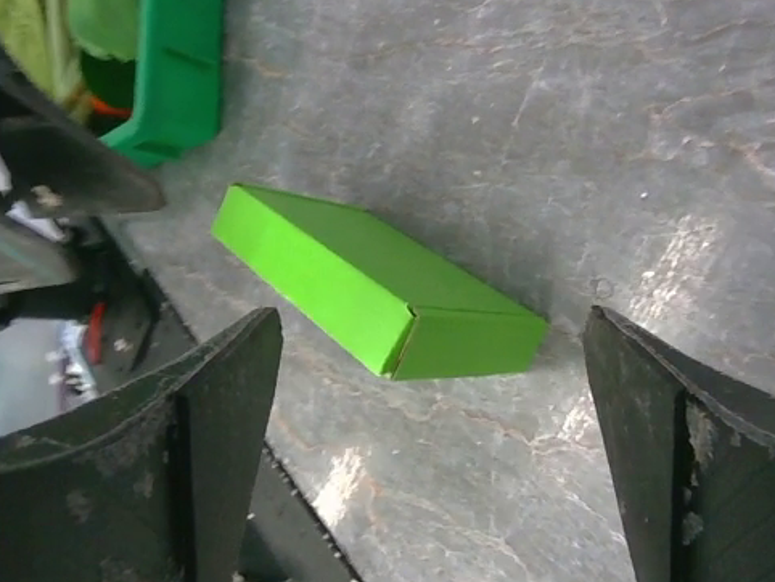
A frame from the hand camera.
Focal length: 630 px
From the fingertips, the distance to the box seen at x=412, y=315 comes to 5 centimeters.
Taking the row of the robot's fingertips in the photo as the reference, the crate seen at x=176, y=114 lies above it.
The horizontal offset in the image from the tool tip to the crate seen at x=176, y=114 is 17 centimeters left.
